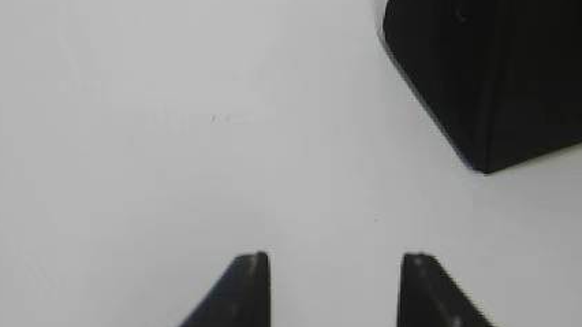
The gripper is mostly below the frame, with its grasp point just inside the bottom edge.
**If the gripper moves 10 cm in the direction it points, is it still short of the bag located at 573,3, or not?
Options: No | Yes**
Yes

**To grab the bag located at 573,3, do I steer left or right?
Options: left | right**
right

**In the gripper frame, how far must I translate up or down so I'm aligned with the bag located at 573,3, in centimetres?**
up: 0.4 cm

